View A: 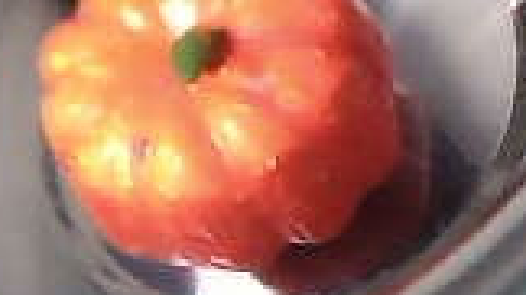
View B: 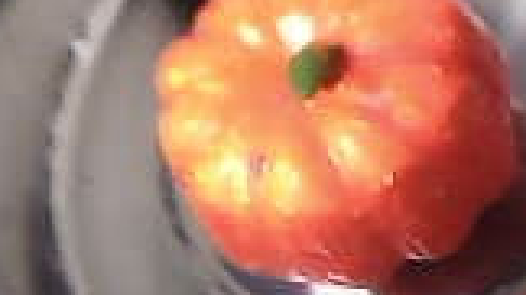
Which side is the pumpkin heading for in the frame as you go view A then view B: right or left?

right

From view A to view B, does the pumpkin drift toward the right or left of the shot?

right

